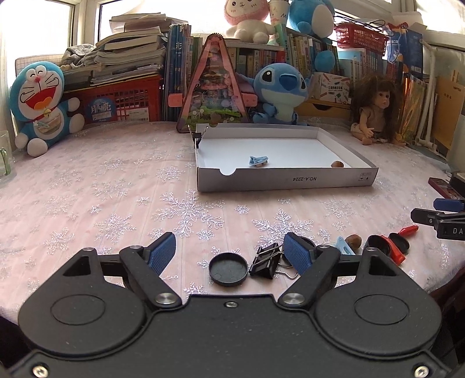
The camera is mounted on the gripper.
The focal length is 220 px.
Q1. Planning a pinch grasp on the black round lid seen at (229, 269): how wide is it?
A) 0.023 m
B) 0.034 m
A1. B)

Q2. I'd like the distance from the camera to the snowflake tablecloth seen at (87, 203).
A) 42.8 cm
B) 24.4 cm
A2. B)

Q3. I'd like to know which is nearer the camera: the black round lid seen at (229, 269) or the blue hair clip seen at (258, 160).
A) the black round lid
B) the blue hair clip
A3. A)

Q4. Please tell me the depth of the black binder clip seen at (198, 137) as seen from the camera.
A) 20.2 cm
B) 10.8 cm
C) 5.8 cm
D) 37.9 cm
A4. D)

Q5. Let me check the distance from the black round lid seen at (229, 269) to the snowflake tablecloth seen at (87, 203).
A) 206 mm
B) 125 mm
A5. A)

